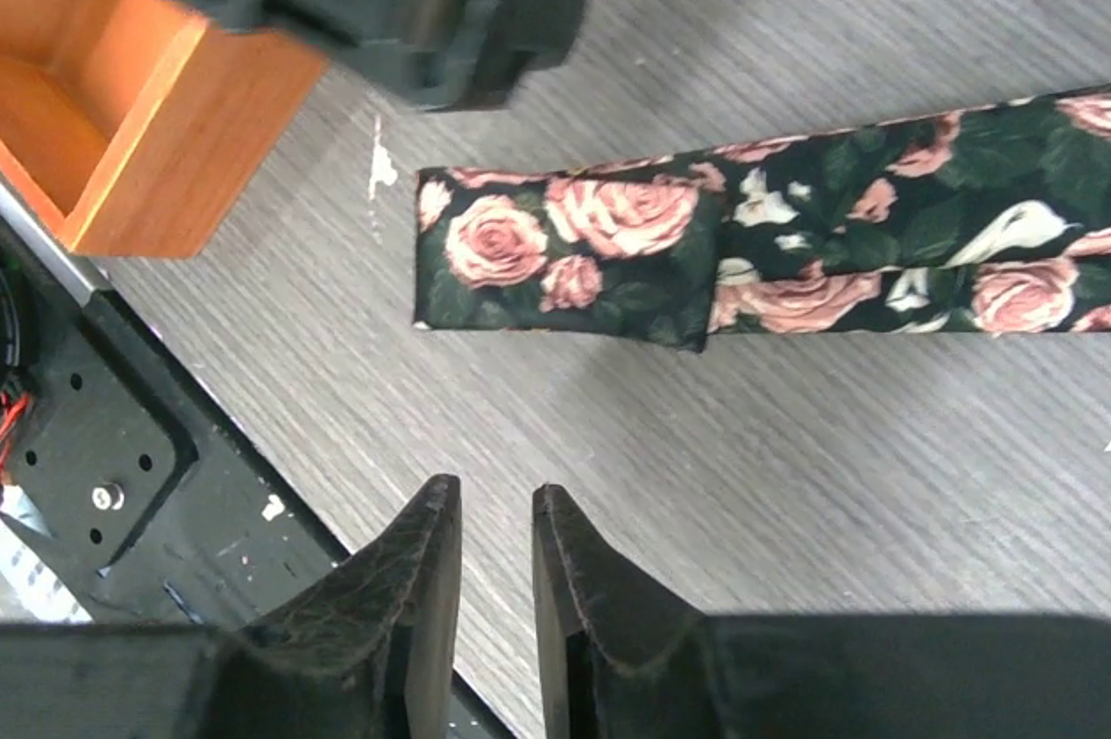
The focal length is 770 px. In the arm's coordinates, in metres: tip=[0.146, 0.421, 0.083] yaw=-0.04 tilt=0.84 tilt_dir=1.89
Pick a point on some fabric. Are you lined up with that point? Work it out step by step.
Fabric: pixel (1057, 213)
Where the gripper would land if lowered vertically: (590, 448)
Gap right in the picture ≈ 0.103 m
Gap up in the picture ≈ 0.057 m
Picture right, in the arm's axes = (cos(yaw), sin(yaw)) = (cos(-0.04), sin(-0.04)) = (0.999, -0.040)
Picture up, in the arm's axes = (-sin(yaw), cos(yaw)) = (0.040, 0.999)
Move = gap right * picture right + gap up * picture up = 0.103 * (0.999, -0.040) + 0.057 * (0.040, 0.999) = (0.105, 0.053) m
New position = tip + move = (0.146, 0.421) + (0.105, 0.053) = (0.251, 0.474) m
Length of the move = sqrt(0.105^2 + 0.053^2) = 0.118 m
Lined up (within 0.02 m)? 0.118 >= 0.02, so no
